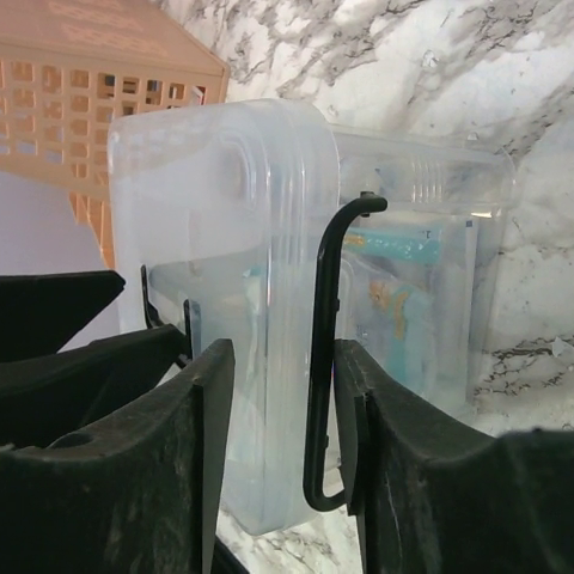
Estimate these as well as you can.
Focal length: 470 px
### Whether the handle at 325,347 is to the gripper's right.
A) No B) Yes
B)

